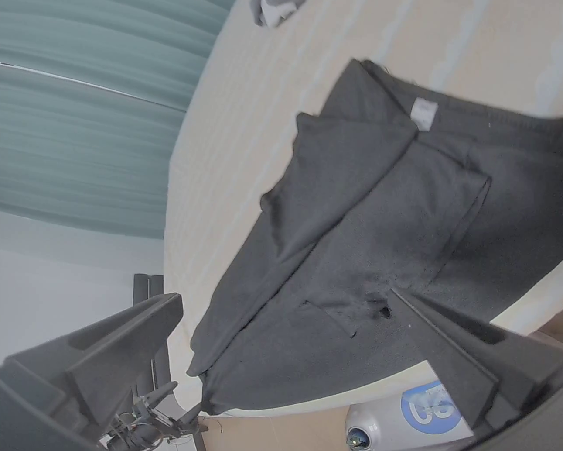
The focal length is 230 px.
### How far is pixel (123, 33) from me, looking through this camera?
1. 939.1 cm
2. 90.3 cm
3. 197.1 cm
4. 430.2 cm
2.

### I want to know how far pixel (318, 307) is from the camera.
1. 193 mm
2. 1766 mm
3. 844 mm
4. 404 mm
1.

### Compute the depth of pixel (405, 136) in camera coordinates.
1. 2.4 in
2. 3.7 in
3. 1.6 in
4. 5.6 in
4.

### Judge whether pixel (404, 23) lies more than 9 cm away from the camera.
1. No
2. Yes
2.

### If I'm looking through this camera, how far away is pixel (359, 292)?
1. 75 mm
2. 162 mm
2.

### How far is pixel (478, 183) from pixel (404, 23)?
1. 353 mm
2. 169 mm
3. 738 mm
2.

